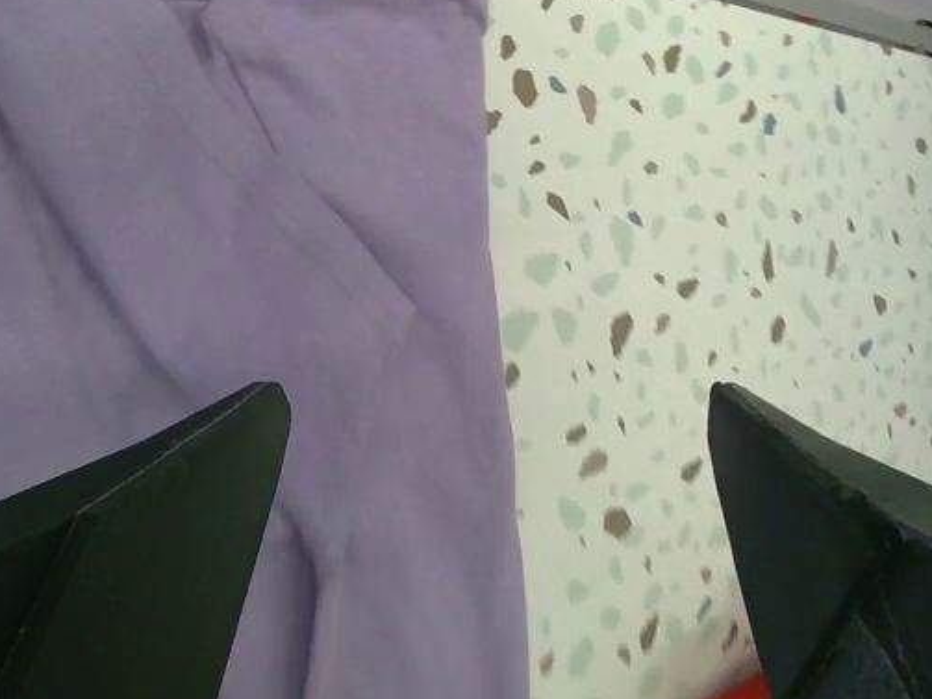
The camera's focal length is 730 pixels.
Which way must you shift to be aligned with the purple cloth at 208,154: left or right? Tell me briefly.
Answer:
I'm going with left.
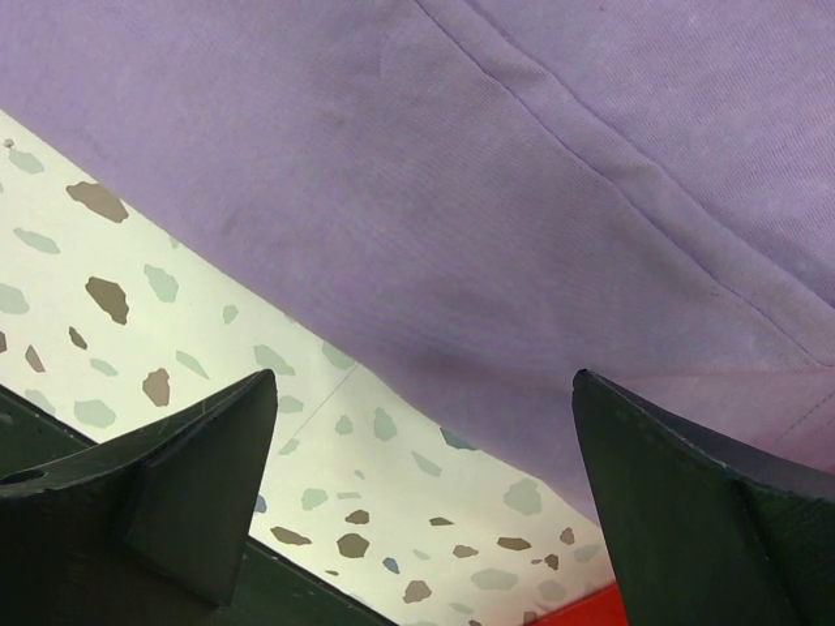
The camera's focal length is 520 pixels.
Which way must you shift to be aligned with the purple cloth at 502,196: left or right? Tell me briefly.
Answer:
I'm going with right.
